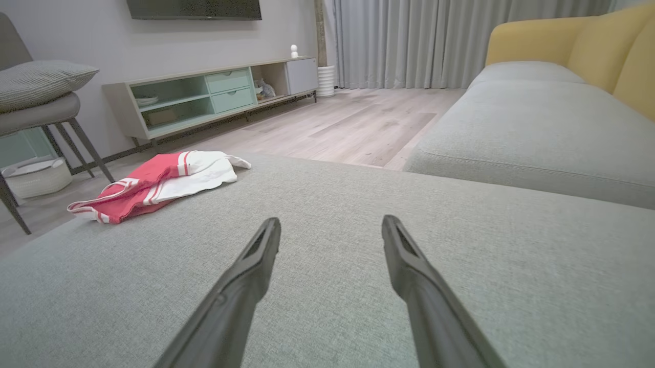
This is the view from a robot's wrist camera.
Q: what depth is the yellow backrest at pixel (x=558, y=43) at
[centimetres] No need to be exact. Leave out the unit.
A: 188
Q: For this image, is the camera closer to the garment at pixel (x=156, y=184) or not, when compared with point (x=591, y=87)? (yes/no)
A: yes
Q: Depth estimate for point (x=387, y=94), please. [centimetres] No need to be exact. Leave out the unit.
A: 317
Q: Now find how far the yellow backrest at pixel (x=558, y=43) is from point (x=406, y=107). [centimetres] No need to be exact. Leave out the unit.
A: 124
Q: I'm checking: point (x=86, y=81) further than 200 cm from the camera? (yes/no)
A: no
